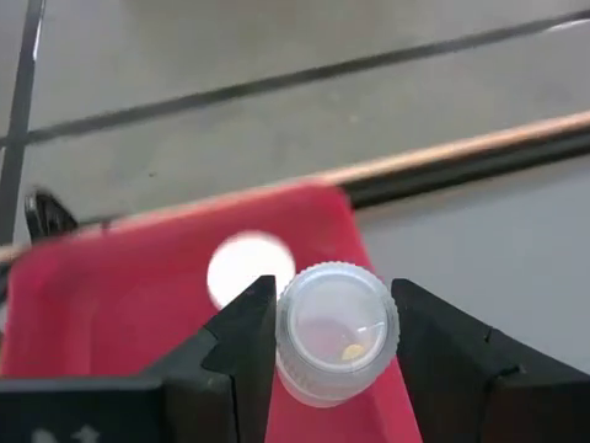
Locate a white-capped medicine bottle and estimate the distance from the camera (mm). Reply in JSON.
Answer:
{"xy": [332, 331], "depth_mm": 94}

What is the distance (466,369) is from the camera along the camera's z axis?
0.215ft

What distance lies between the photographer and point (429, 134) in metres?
1.41

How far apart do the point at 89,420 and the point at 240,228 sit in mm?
217

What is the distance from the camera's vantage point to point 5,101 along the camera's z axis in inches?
64.37

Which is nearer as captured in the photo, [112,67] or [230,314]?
[230,314]

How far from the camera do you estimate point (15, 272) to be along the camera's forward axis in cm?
21.5

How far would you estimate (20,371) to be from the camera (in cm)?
20.2

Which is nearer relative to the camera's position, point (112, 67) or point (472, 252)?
point (472, 252)

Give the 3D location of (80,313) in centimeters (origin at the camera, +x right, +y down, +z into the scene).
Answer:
(-14.4, 6.1, 26.6)

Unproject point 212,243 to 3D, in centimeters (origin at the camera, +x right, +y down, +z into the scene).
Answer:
(-5.4, 1.4, 26.0)

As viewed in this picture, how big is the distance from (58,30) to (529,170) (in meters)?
2.19

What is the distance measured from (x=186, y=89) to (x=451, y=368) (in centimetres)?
169.5

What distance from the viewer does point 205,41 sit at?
175.4 centimetres

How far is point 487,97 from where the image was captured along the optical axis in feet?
4.88

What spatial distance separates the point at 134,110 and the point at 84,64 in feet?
1.33

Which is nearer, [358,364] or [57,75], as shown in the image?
[358,364]

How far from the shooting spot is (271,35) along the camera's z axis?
1.75 metres
